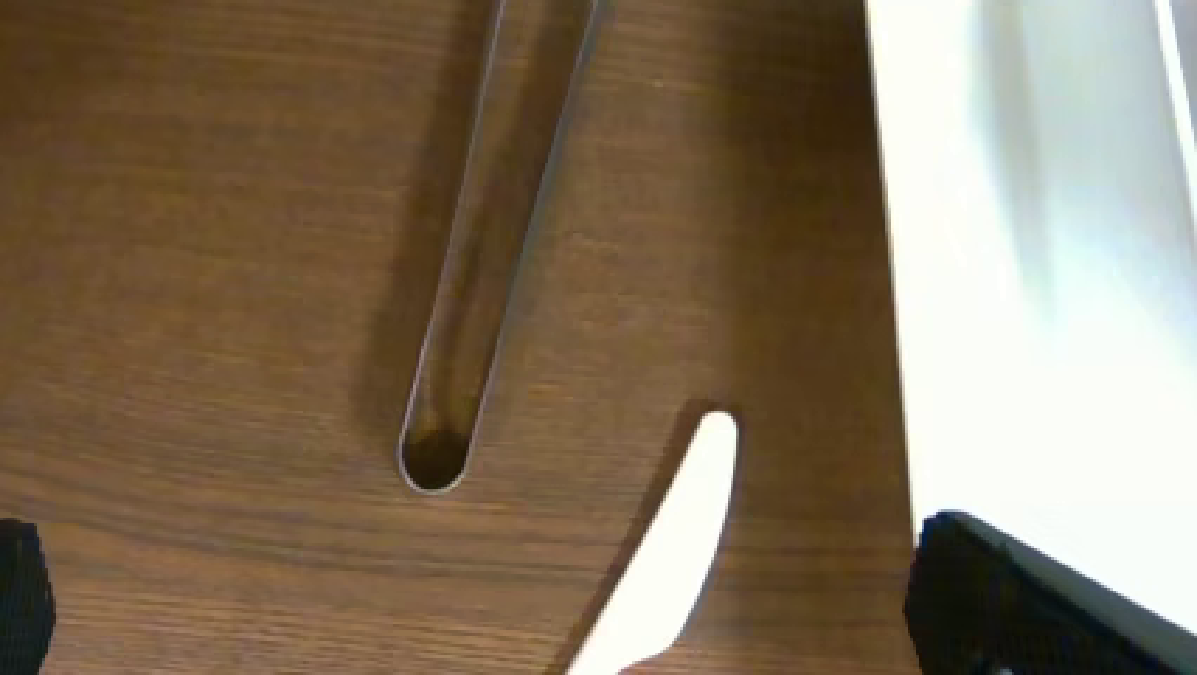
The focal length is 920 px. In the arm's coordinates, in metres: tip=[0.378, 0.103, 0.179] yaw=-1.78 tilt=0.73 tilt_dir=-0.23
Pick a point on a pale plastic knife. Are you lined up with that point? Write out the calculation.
Pale plastic knife: pixel (636, 631)
Spot straight below the gripper: (465, 523)
Gap right in the picture ~ 0.052 m
Gap up in the picture ~ -0.031 m
Picture right, in the arm's axes = (cos(yaw), sin(yaw)) = (cos(-1.78), sin(-1.78)) = (-0.208, -0.978)
Picture up, in the arm's axes = (-sin(yaw), cos(yaw)) = (0.978, -0.208)
Move = gap right * picture right + gap up * picture up = 0.052 * (-0.208, -0.978) + (-0.031) * (0.978, -0.208) = (-0.041, -0.044) m
Goal = tip + move = (0.378, 0.103) + (-0.041, -0.044) = (0.337, 0.059) m
Distance to move = sqrt((-0.041)**2 + (-0.044)**2) = 0.060 m
Lined up (within 0.02 m)? 0.060 >= 0.02, so no
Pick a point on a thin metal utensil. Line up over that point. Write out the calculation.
Thin metal utensil: pixel (431, 451)
Spot straight below the gripper: (465, 523)
Gap right in the picture ~ -0.011 m
Gap up in the picture ~ 0.021 m
Picture right, in the arm's axes = (cos(yaw), sin(yaw)) = (cos(-1.78), sin(-1.78)) = (-0.208, -0.978)
Picture up, in the arm's axes = (-sin(yaw), cos(yaw)) = (0.978, -0.208)
Move = gap right * picture right + gap up * picture up = -0.011 * (-0.208, -0.978) + 0.021 * (0.978, -0.208) = (0.023, 0.006) m
Goal = tip + move = (0.378, 0.103) + (0.023, 0.006) = (0.401, 0.109) m
Distance to move = sqrt(0.023**2 + 0.006**2) = 0.024 m
Lined up already (within 0.02 m)? 0.024 >= 0.02, so no
